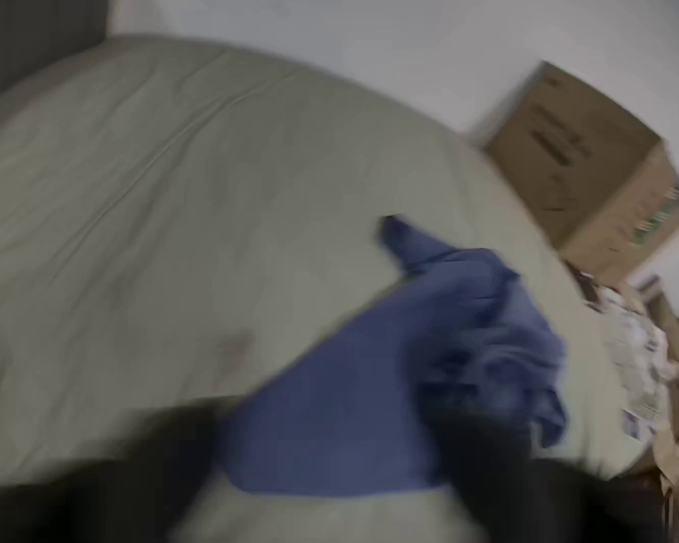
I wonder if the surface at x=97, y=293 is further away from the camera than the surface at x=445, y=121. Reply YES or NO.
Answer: NO
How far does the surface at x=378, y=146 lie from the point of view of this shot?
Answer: 46.4 cm
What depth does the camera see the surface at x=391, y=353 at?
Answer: 21.5 cm
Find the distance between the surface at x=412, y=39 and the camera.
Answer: 73.8 cm
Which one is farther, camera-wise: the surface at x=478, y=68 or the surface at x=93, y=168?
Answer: the surface at x=478, y=68
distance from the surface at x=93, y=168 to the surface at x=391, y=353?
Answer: 31.8 cm
